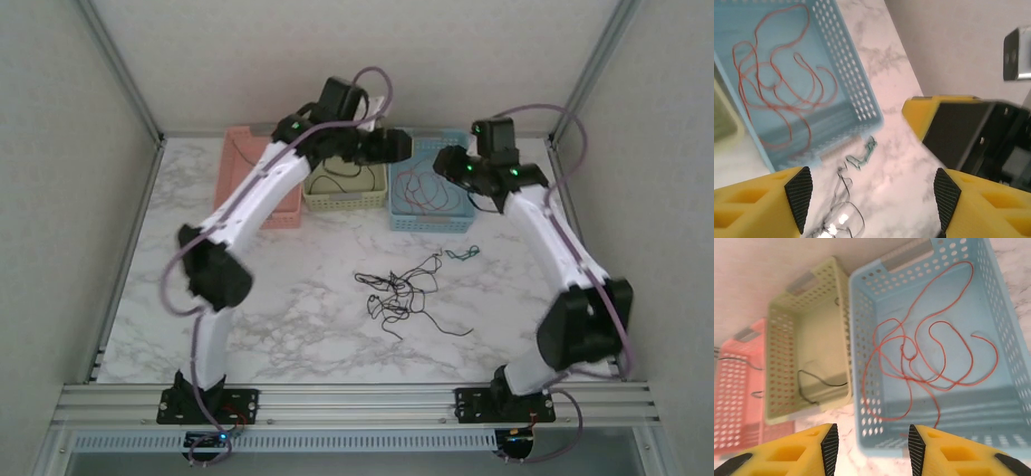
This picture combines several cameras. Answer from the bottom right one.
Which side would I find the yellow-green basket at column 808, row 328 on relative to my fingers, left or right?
I'm going with left.

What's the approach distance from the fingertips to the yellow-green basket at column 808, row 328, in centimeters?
Estimated 40.6 centimeters.

